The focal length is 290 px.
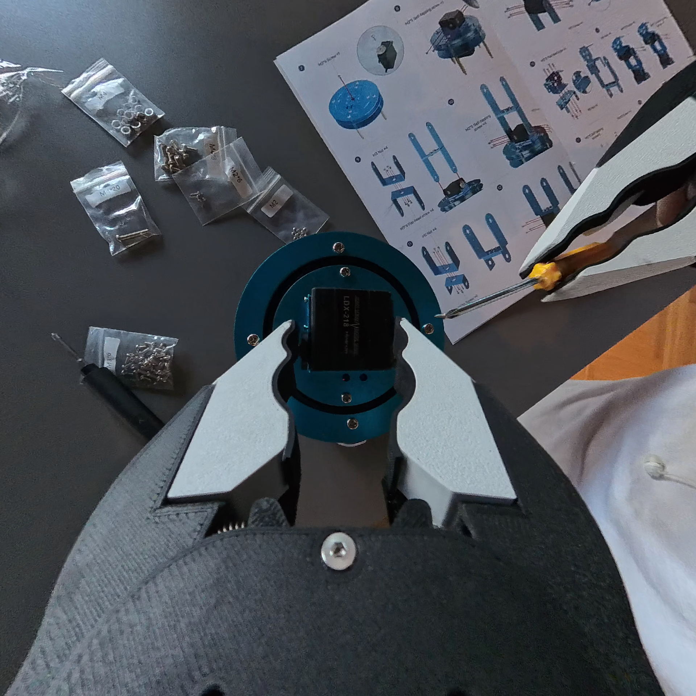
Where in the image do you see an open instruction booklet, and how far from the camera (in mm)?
(452, 113), 255 mm

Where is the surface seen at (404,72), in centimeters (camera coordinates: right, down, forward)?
(4.9, -23.8, 25.2)

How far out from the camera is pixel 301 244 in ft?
0.54

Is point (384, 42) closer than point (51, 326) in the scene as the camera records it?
No

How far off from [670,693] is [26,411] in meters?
0.49

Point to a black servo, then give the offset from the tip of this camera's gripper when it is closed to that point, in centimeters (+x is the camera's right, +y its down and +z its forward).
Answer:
(350, 331), offset (0.2, 0.6, -1.2)

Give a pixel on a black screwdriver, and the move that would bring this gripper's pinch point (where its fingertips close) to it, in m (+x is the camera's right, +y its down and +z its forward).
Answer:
(120, 395), offset (-0.156, 0.047, 0.048)

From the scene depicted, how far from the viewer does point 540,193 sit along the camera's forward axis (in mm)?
264

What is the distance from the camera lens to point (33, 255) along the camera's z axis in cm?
20.9

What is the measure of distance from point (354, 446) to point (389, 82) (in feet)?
1.02

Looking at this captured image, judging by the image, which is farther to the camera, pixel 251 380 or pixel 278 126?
pixel 278 126

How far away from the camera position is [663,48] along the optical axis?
1.020 ft

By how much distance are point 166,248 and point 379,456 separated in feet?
0.77

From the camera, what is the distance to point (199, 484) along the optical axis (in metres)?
0.07

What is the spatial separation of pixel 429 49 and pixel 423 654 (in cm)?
37.1

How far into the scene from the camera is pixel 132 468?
0.07 meters

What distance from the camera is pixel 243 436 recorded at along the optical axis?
0.08 metres

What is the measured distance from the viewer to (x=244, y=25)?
0.24m

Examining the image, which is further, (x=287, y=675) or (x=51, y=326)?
(x=51, y=326)

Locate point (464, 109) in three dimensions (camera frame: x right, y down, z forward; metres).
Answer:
(0.102, -0.209, 0.256)
